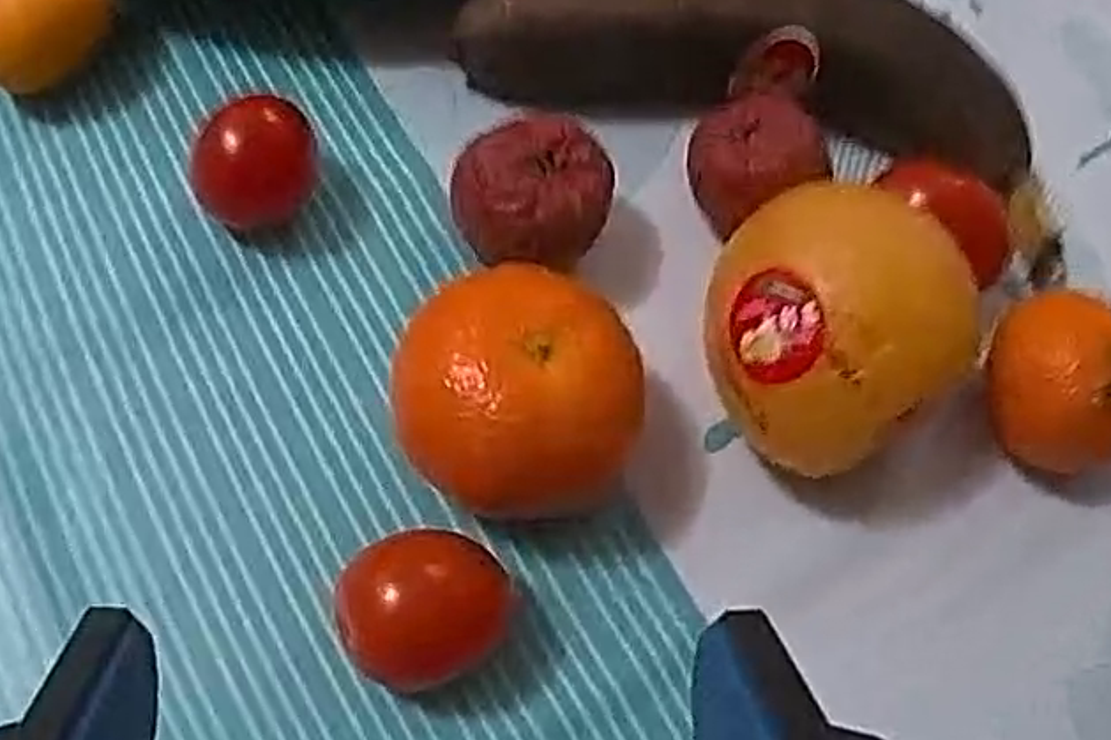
Question: Is this statement false or true: the small red tomato at [421, 599] is not to the left of the browned banana?
Answer: false

Question: If an outpainting tool extended the scene outward past the small red tomato at [421, 599], away from the browned banana, which border would grow, left or right?
Answer: left

Question: Scanning this photo from top to bottom, which of the browned banana or the small red tomato at [421, 599] do you reach last?
Answer: the small red tomato

